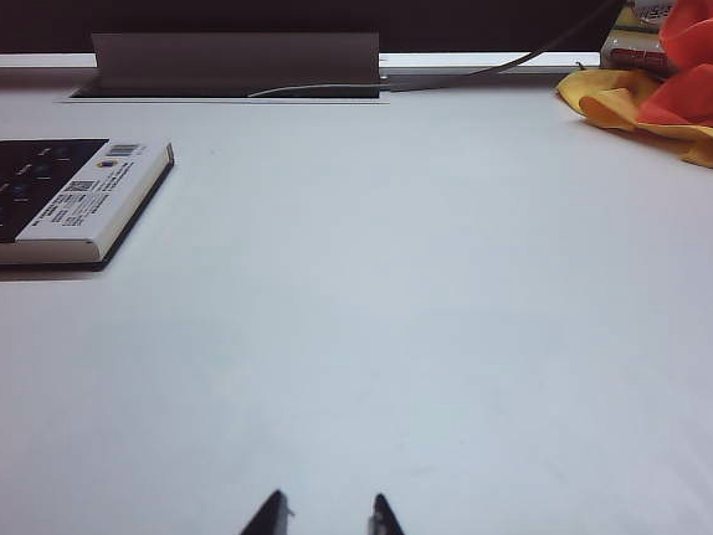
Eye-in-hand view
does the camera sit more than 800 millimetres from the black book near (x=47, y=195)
No
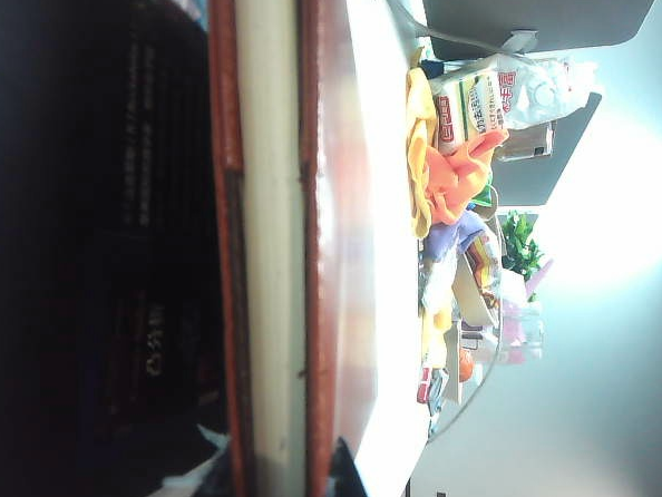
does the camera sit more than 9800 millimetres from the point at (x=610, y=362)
No
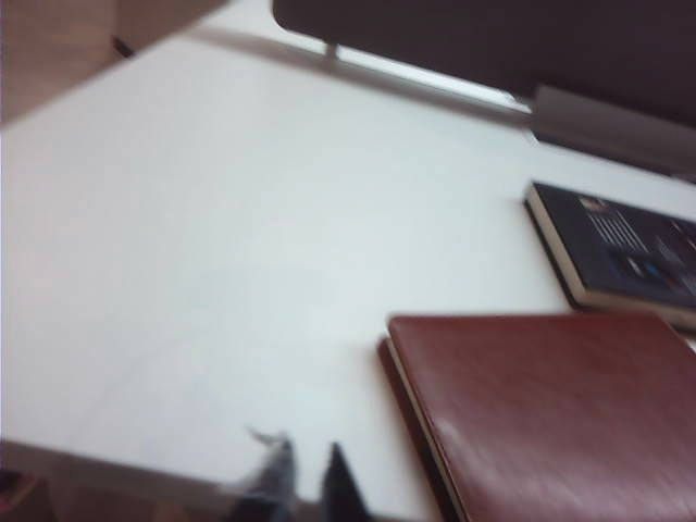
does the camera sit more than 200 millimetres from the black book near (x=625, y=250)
Yes
